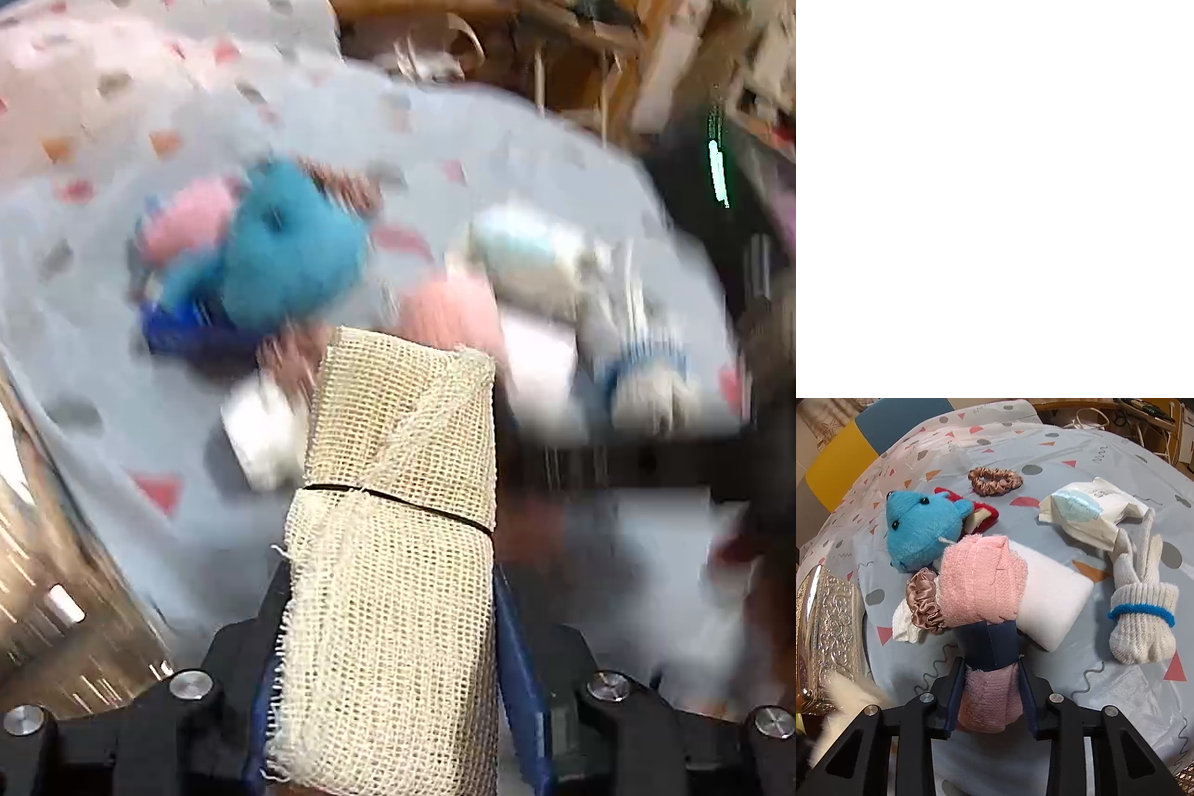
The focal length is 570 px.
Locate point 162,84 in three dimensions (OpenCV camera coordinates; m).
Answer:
(-0.199, -0.270, 0.403)

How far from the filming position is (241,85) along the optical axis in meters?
0.484

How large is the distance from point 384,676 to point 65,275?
0.321 m

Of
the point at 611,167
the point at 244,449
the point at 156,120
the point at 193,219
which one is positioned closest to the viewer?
the point at 244,449

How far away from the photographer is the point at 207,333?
0.882ft

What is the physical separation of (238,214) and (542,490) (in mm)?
181

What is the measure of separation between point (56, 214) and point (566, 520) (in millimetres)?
384

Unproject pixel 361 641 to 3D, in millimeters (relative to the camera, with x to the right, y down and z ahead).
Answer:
(-6, 42, 92)

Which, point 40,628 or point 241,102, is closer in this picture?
point 40,628

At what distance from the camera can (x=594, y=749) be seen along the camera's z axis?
0.209 feet

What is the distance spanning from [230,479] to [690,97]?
2.745 metres

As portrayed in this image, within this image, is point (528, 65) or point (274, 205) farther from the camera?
point (528, 65)

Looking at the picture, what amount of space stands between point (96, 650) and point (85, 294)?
244 mm

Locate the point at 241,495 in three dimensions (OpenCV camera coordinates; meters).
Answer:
(-0.069, 0.042, 0.242)

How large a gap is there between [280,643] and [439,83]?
1136mm

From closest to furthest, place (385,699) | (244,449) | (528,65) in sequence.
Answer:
(385,699), (244,449), (528,65)

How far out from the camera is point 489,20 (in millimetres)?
952

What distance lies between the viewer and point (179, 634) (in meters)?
0.193

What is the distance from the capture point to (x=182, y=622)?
19.6 centimetres

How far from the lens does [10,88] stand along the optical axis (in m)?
0.384

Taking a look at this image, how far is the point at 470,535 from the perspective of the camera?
4.43 inches

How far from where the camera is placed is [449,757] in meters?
0.084

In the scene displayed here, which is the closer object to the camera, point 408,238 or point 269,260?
point 269,260
